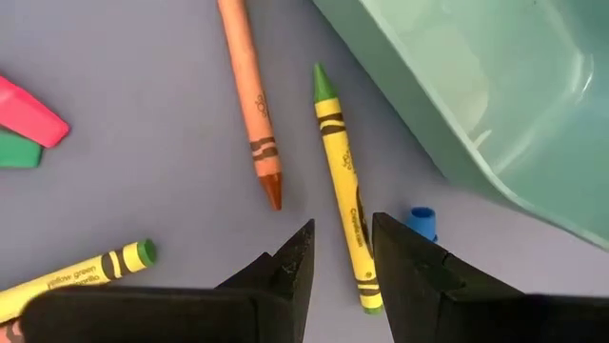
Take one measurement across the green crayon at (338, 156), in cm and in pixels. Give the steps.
Physical size ≈ 9.3 cm
Edge pixels: (317, 64), (375, 312)
Size in pixels = √((375 − 317)² + (312 − 64)²) = 255 px
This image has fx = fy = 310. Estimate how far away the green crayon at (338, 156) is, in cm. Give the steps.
Depth = focal length × physical size / size in pixels = 310 × 9.3 / 255 = 11.3 cm
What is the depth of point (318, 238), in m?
0.115
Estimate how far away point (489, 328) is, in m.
0.045
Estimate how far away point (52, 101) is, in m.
0.092
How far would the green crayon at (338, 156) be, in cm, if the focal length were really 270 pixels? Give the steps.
Depth = focal length × physical size / size in pixels = 270 × 9.3 / 255 = 9.8 cm
